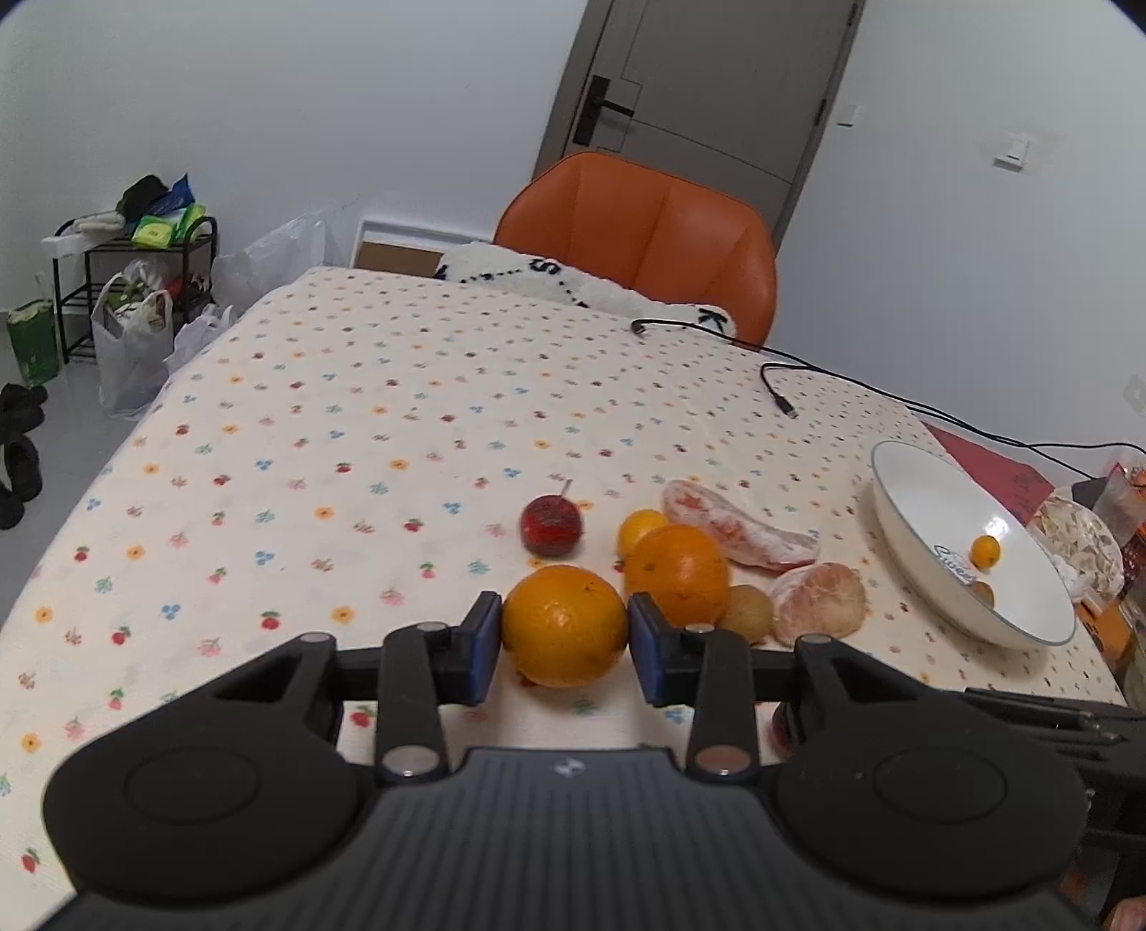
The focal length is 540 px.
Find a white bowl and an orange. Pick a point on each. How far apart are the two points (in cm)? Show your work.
White bowl: at (924, 501), depth ≈ 34.9 cm
Orange: at (563, 625), depth ≈ 13.7 cm
Difference in the image plane ≈ 27.9 cm
Depth difference = 34.9 - 13.7 = 21.2 cm
Total distance = √(difference in the image plane² + depth difference²) = √(27.9² + 21.2²) = 35.0 cm
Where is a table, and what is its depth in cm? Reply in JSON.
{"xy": [357, 400], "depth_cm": 26.8}
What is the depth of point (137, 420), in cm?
116.7
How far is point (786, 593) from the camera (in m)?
0.21
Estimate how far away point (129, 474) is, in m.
0.17
